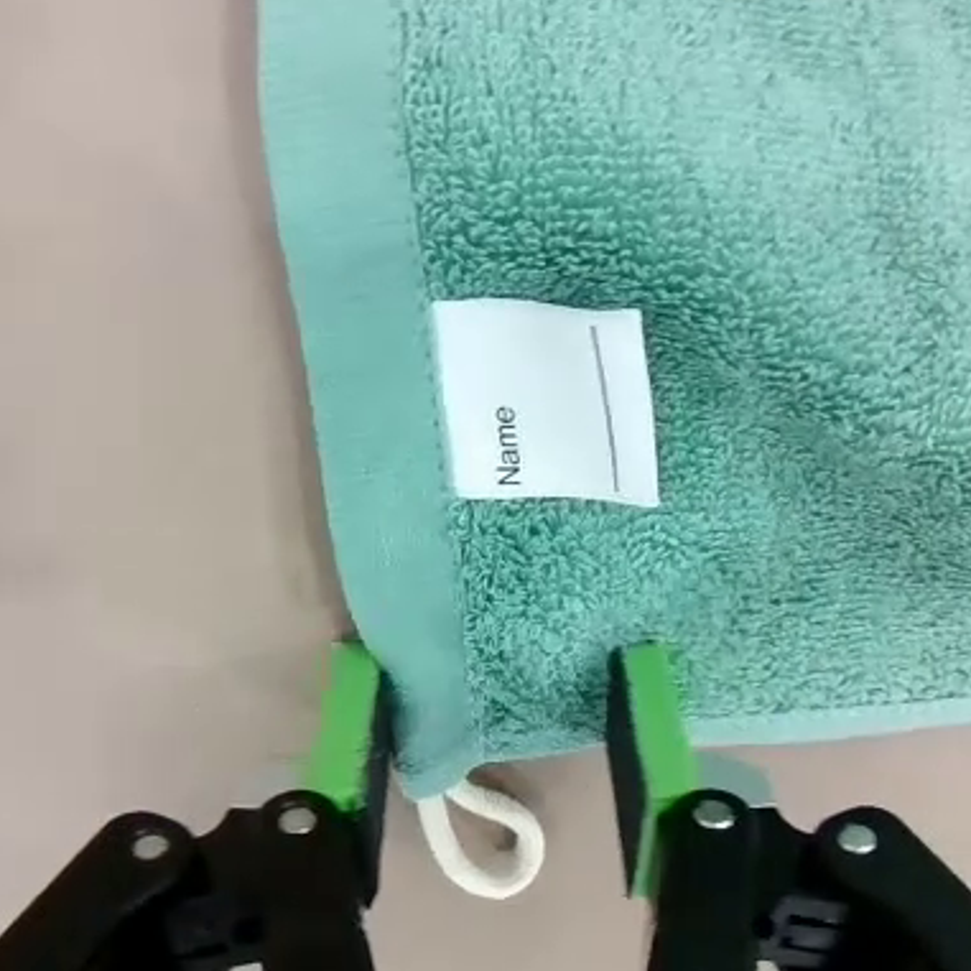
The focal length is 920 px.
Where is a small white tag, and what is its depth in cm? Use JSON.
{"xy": [541, 403], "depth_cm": 12.8}
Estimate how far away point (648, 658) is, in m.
0.137
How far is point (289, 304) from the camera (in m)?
0.131
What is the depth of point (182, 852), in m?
0.091
